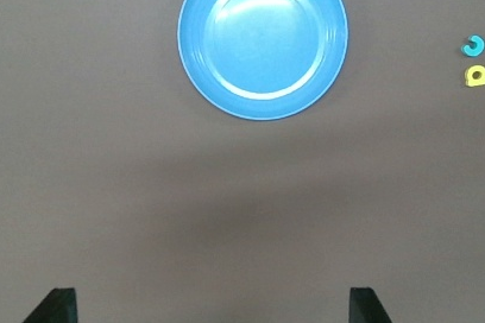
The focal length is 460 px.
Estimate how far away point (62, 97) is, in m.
0.570
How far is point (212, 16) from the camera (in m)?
0.548
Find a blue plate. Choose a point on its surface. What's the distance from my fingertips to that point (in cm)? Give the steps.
Where the fingertips would meet: at (214, 298), depth ≈ 16.4 cm
Blue plate: at (262, 32), depth ≈ 55.3 cm
Ahead = object depth − fingertip depth = 55.3 − 16.4 = 38.9 cm
Right of the fingertips ≈ 3.2 cm
Down from the fingertips ≈ -17.2 cm
Straight-line distance = √(ahead² + right² + down²) = √(38.9² + 3.2² + (-17.2)²) = 42.7 cm
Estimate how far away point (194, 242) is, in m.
0.601
